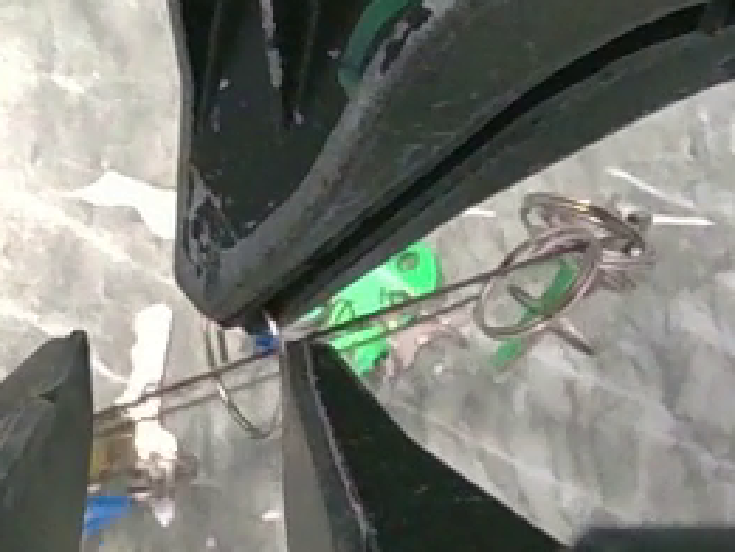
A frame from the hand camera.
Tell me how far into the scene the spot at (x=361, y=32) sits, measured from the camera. 11.9 cm
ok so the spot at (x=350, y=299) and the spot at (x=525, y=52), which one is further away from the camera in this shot the spot at (x=350, y=299)
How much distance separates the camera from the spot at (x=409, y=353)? 33.0 cm
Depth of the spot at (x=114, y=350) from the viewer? 32.9 cm
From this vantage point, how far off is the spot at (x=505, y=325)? 33.3 cm
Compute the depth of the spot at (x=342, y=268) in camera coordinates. 14.3 cm
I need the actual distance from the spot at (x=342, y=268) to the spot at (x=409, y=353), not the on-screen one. 18.9 cm
